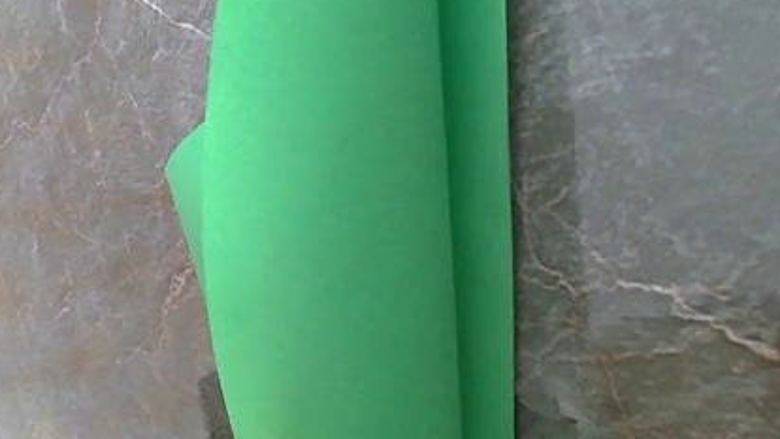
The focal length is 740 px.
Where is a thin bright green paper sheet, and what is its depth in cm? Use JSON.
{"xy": [341, 185], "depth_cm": 7.2}
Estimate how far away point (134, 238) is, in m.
0.147
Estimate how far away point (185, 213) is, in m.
0.128
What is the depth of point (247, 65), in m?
0.073
